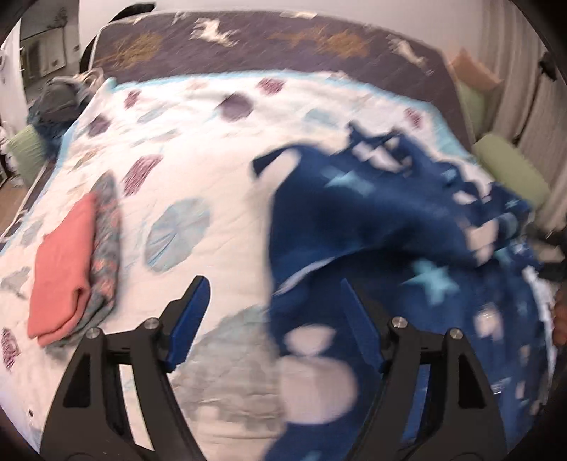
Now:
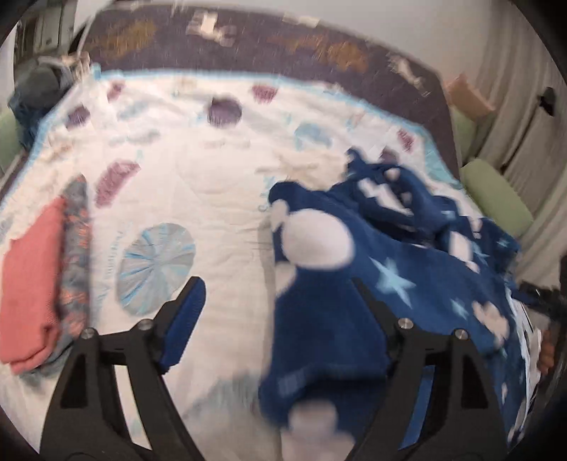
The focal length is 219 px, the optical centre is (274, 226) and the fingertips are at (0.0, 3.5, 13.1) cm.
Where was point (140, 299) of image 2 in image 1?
[165, 258]
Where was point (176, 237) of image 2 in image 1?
[195, 208]
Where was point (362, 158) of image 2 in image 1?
[362, 131]
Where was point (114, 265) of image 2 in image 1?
[142, 238]
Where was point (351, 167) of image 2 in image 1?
[351, 138]
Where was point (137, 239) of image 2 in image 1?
[162, 215]
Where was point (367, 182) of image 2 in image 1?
[361, 146]
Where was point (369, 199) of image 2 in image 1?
[364, 162]
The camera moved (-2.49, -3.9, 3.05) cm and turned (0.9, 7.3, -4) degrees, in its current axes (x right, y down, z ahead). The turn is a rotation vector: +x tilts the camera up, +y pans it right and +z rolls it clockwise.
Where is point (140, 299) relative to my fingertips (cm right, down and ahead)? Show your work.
In image 1: (165, 258)
Lens distortion: too large to triangulate
Estimated depth ≈ 17.3 cm
Right of the camera ≈ -12.9 cm
Down from the camera ≈ 7.0 cm
From the fingertips = (right, down, depth) - fingertips = (-12.9, 7.0, 17.3) - (0.0, 3.5, 13.1) = (-12.9, 3.5, 4.2) cm
Would closing now pinch that exact spot? no
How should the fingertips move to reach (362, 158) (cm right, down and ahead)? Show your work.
In image 1: (362, 131)
Lens distortion: too large to triangulate
Estimated depth ≈ 29.1 cm
Right of the camera ≈ 12.9 cm
Down from the camera ≈ -9.8 cm
From the fingertips = (right, down, depth) - fingertips = (12.9, -9.8, 29.1) - (0.0, 3.5, 13.1) = (12.9, -13.3, 16.0) cm
Would closing now pinch that exact spot? no
